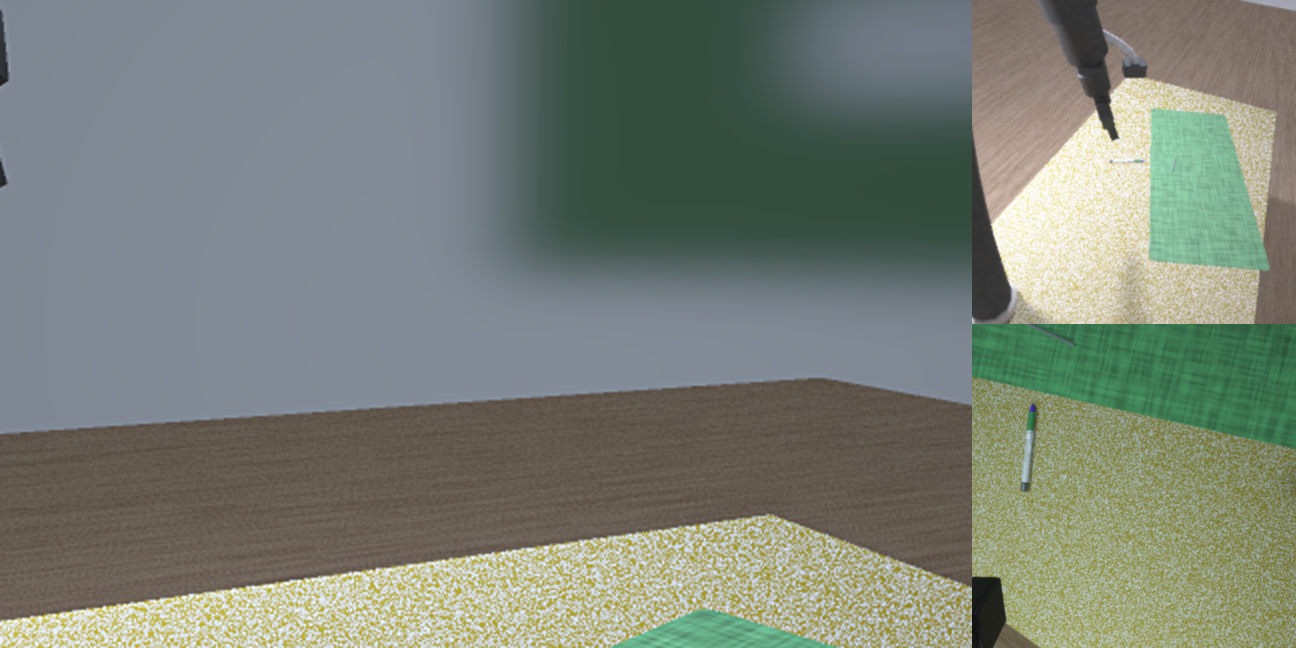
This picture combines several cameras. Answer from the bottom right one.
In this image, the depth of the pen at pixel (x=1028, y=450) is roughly 13.7 in.
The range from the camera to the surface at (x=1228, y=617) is 13.5 in.
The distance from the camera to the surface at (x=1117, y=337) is 13.6 in.
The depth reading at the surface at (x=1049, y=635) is 14.2 in.
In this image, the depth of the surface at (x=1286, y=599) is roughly 13.3 in.
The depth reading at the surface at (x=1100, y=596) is 13.9 in.
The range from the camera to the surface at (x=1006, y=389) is 14.1 in.
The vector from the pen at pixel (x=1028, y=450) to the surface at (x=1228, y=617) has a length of 11.5 in.
